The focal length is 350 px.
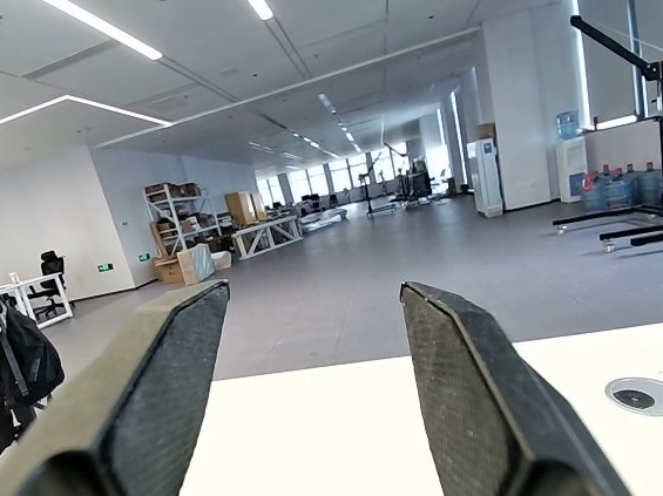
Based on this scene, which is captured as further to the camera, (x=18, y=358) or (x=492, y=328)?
(x=18, y=358)

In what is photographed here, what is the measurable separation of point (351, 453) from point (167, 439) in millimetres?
299

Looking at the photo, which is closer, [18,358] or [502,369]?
[502,369]

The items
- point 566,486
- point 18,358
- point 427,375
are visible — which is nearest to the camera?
point 566,486

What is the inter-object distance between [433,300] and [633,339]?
0.446m

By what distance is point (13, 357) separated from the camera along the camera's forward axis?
41.36 inches

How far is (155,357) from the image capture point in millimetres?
62

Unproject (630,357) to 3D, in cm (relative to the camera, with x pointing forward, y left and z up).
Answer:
(36.3, -30.2, -11.1)

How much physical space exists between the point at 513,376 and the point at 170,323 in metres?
0.063

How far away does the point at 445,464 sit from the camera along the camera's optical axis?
0.074 m

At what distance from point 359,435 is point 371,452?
22 millimetres

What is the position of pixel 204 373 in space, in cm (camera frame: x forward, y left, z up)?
(8.1, 2.9, -2.9)

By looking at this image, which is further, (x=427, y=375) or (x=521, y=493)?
(x=427, y=375)

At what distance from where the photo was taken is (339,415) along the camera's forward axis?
36.9 centimetres

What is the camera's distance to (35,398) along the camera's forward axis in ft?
3.595

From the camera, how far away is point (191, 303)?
0.248ft

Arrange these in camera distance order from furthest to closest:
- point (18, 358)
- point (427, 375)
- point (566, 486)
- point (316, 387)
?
point (18, 358), point (316, 387), point (427, 375), point (566, 486)

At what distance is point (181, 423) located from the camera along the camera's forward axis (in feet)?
0.229

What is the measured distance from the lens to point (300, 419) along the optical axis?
37.5cm

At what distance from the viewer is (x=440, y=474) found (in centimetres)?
7.7

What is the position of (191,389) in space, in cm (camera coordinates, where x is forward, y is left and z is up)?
(7.4, 3.0, -3.0)
